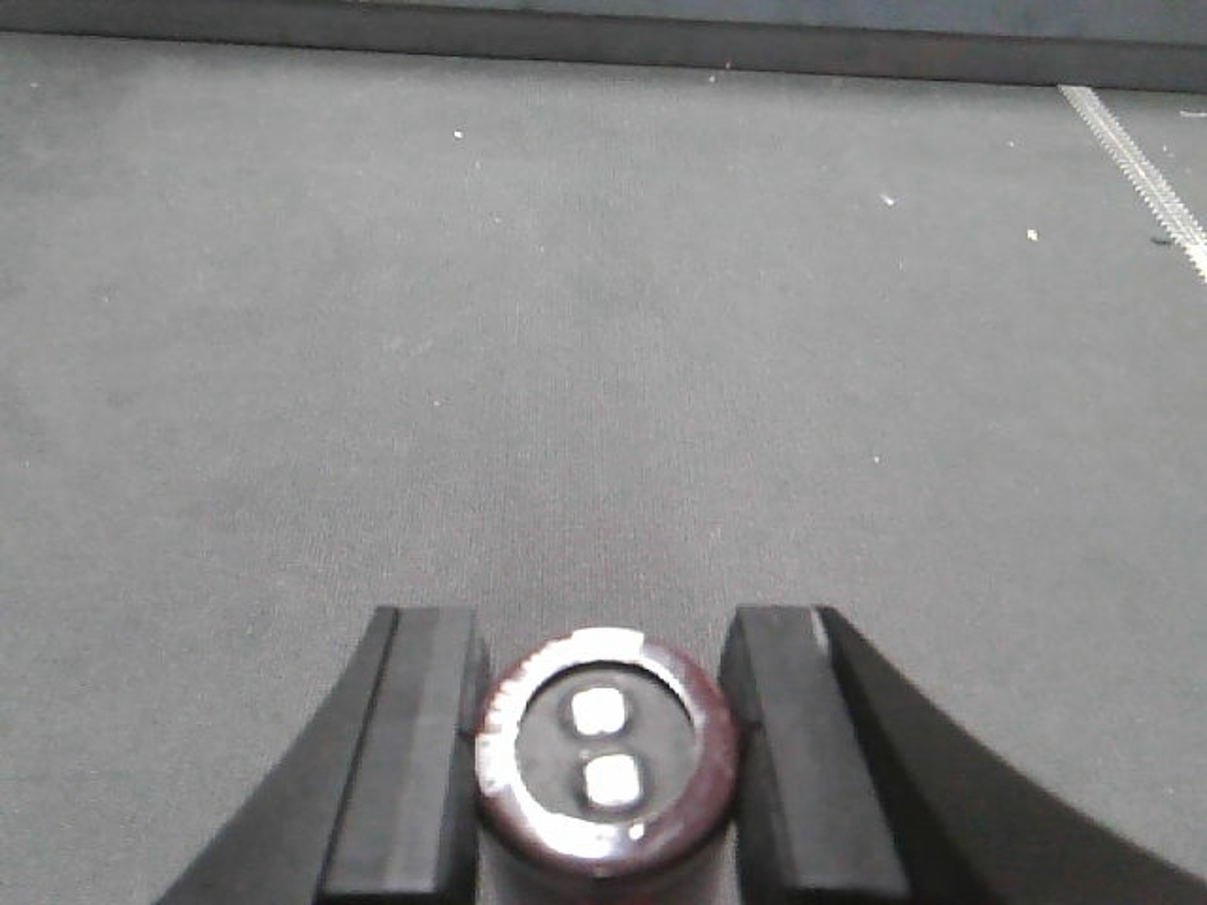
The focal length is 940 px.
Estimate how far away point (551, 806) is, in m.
0.088
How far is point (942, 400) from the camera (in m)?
0.530
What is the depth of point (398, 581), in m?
0.426
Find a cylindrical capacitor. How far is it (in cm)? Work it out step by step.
Location: (606, 753)
Endpoints: (476, 766), (736, 766)
Span in the image = 736 - 476 = 260 px
True span ≈ 2.5 cm
Depth = focal length · true span / span in the image = 940 · 2.5 / 260 = 9.0 cm
